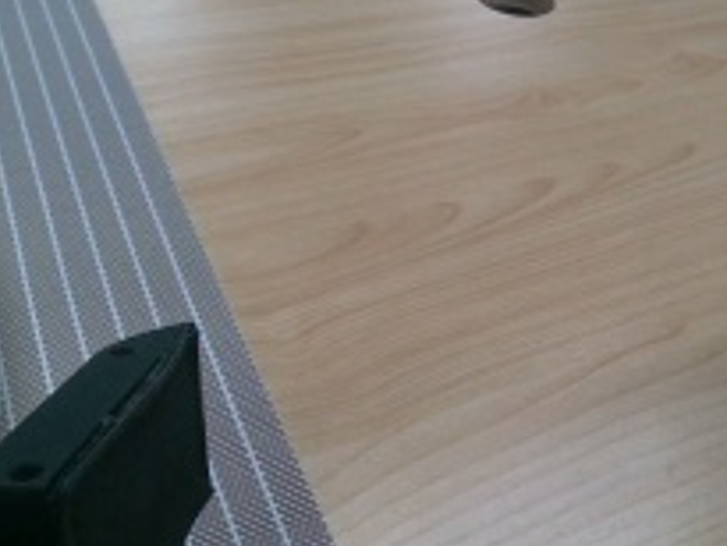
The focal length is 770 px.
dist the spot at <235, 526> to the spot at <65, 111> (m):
0.224
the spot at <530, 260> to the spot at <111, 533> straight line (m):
0.258
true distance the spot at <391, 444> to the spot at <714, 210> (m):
0.196
